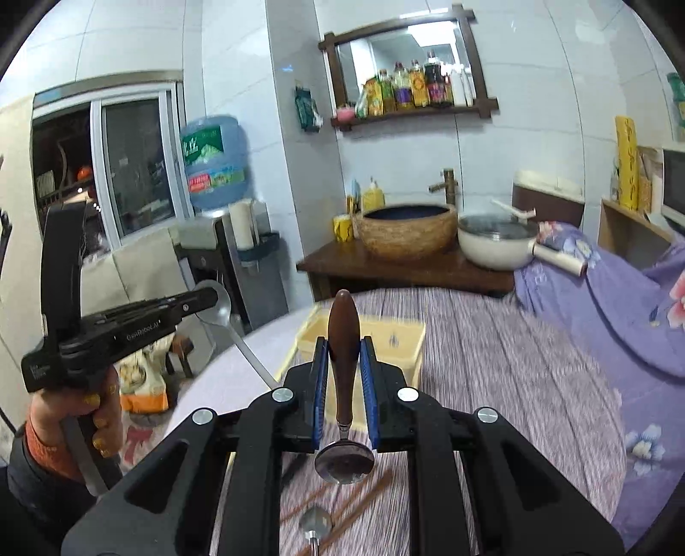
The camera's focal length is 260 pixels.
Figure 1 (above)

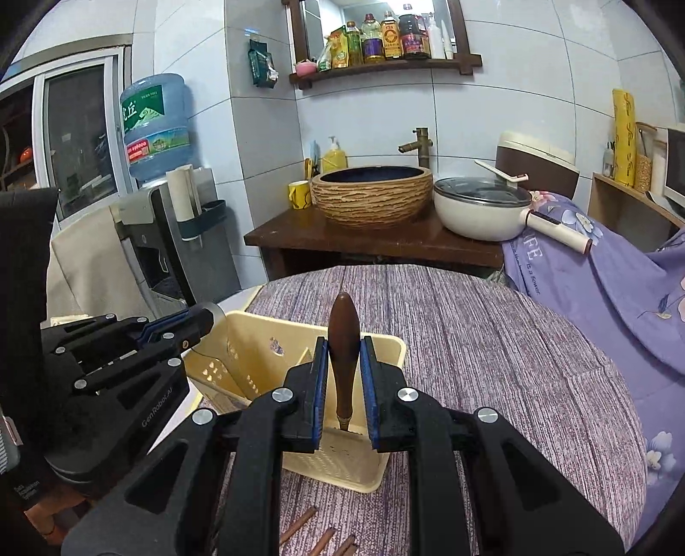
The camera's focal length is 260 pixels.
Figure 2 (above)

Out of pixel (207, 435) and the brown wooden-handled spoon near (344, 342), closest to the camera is pixel (207, 435).
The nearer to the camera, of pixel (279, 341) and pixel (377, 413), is pixel (377, 413).
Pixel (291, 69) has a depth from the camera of 34.9 inches.
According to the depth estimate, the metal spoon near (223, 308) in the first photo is 8.4 inches from the camera.
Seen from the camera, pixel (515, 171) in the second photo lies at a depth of 24.4 inches.
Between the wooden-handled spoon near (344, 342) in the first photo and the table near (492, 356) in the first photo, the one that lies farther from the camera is the table.
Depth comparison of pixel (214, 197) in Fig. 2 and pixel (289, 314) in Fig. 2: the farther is pixel (214, 197) in Fig. 2.
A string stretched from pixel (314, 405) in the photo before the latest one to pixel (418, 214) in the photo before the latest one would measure 42.5 inches.
